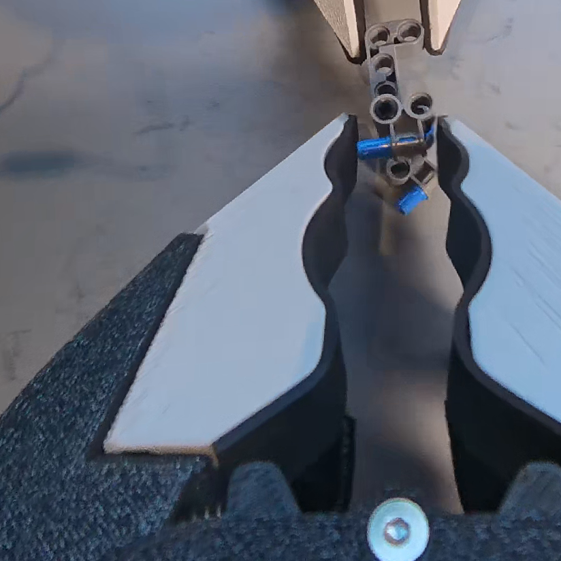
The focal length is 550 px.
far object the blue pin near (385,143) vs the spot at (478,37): The spot at (478,37)
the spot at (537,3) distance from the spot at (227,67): 10.5 centimetres
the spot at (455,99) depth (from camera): 15.7 centimetres
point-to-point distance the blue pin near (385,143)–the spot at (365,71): 4.5 centimetres
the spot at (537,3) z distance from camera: 15.6 centimetres
